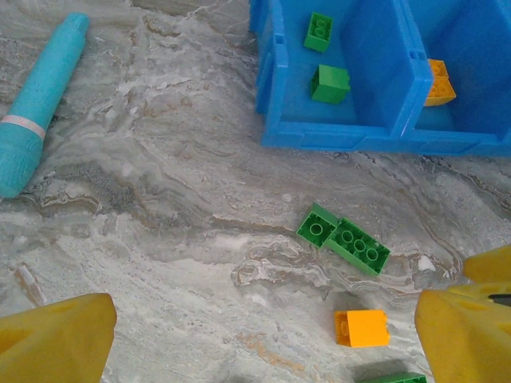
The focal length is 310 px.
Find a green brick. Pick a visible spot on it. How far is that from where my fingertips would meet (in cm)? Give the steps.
Where the fingertips would meet: at (263, 309), depth ~ 9.3 cm
Green brick: at (348, 241), depth ~ 33.4 cm
Ahead = object depth - fingertip depth = 33.4 - 9.3 = 24.1 cm
Right of the fingertips ~ 9.4 cm
Down from the fingertips ~ 1.8 cm
Total distance = sqrt(ahead**2 + right**2 + down**2) = sqrt(24.1**2 + 9.4**2 + 1.8**2) = 25.9 cm
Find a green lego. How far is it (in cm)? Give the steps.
Position in the image: (330, 87)
Edge pixels: (311, 81), (349, 88)
Apparent size = sqrt((349 - 311)**2 + (88 - 81)**2) = 39 px
Actual size ~ 5.1 cm
Depth = focal length * actual size / apparent size = 310 * 5.1 / 39 = 40.5 cm
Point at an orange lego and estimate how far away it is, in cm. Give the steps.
Position in the image: (359, 327)
Edge pixels: (336, 329), (386, 327)
Apparent size = sqrt((386 - 336)**2 + (329 - 327)**2) = 50 px
Actual size ~ 4.8 cm
Depth = focal length * actual size / apparent size = 310 * 4.8 / 50 = 29.8 cm
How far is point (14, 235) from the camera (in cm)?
29.0
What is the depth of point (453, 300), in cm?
8.0
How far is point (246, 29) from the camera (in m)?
0.440
